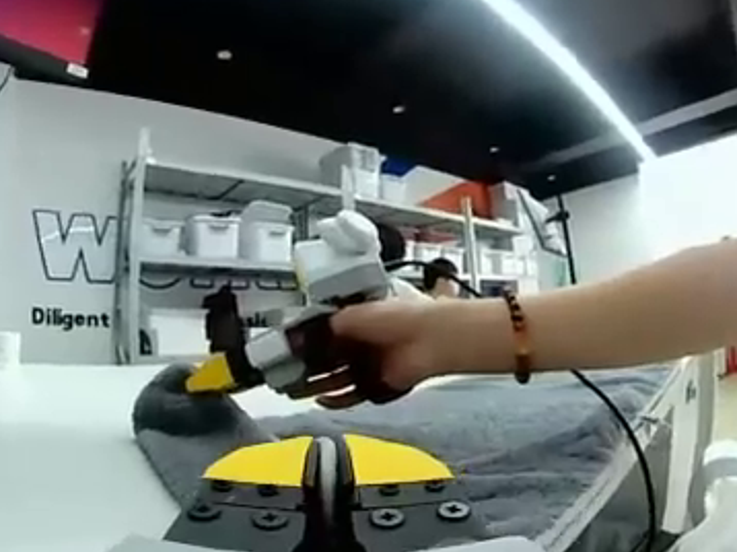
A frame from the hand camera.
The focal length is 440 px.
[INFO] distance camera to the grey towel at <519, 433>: 31.4 cm
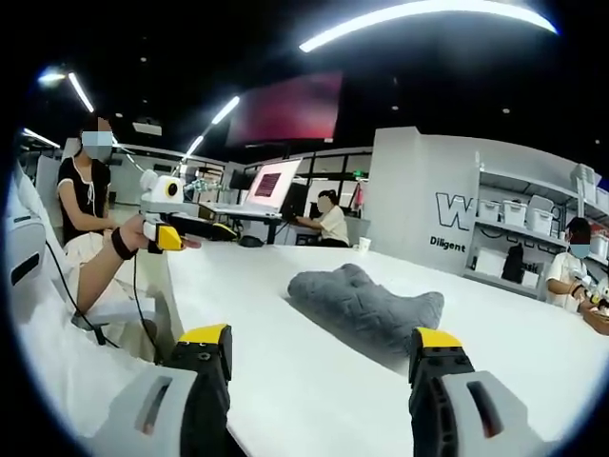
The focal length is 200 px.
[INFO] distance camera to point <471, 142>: 197.9 cm
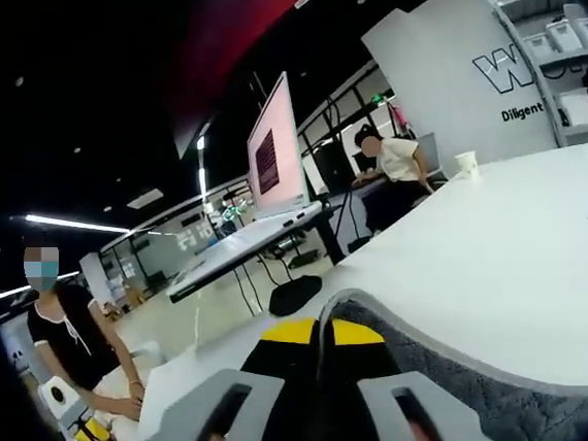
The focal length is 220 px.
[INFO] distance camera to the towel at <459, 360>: 9.9 cm
